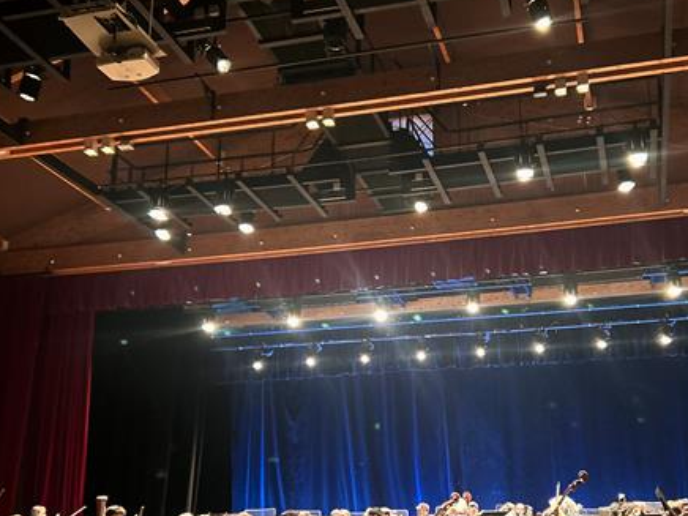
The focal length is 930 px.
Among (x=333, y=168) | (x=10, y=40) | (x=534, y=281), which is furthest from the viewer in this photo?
(x=534, y=281)

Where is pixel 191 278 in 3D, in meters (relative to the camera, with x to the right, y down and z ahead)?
(-2.01, 0.28, 12.42)

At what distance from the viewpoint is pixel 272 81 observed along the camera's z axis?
1038 cm

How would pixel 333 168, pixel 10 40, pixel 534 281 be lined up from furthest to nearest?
pixel 534 281 → pixel 333 168 → pixel 10 40

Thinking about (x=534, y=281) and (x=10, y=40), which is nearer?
(x=10, y=40)

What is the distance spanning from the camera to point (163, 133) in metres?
8.60

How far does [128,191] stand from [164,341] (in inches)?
192

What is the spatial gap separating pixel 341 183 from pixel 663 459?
24.2 feet

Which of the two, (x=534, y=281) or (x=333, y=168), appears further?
(x=534, y=281)

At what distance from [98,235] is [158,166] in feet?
6.88

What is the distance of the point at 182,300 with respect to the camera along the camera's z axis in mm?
12382

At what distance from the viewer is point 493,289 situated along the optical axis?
41.7 ft

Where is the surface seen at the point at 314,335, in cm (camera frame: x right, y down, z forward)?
(-46, 125, 1489)

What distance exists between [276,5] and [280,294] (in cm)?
505

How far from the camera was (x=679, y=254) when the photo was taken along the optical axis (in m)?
10.5

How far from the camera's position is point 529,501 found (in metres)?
14.5

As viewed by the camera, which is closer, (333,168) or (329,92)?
(329,92)

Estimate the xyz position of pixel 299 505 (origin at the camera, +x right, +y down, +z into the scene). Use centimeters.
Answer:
(-76, 420, 1552)

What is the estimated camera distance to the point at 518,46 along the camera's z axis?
9.69 meters

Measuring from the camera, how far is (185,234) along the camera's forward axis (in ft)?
39.8

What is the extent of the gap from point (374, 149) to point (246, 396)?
7681 mm

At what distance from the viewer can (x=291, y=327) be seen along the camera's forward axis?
14.3 metres

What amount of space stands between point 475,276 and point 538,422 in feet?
15.1
